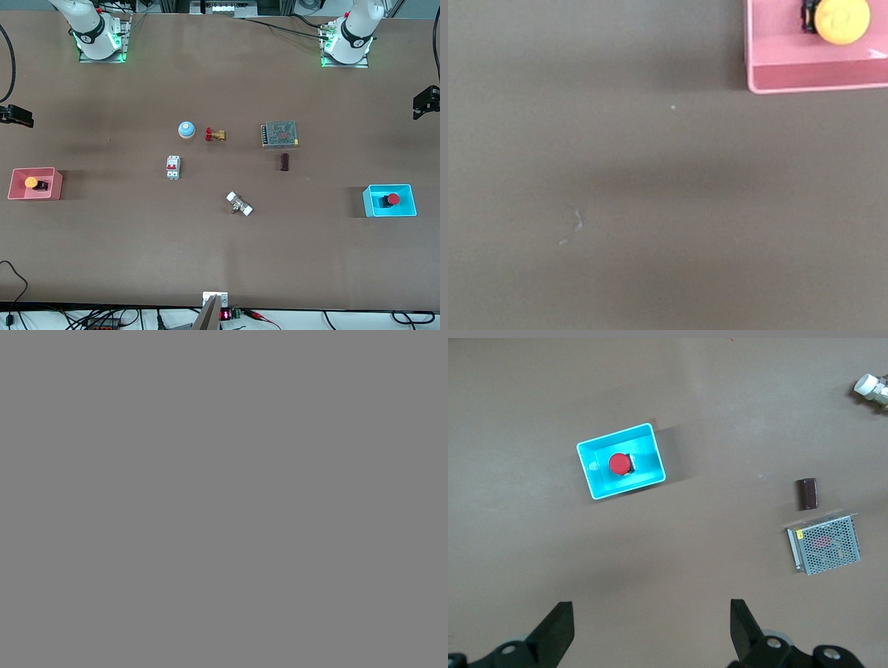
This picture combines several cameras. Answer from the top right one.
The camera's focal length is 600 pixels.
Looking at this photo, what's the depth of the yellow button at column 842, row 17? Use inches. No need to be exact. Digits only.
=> 17
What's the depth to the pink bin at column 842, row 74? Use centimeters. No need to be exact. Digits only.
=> 48
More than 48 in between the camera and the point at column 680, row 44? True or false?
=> False.
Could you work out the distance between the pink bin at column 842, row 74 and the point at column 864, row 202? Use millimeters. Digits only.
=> 140
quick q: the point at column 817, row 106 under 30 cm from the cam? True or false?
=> False.
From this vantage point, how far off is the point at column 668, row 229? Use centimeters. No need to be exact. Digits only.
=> 56
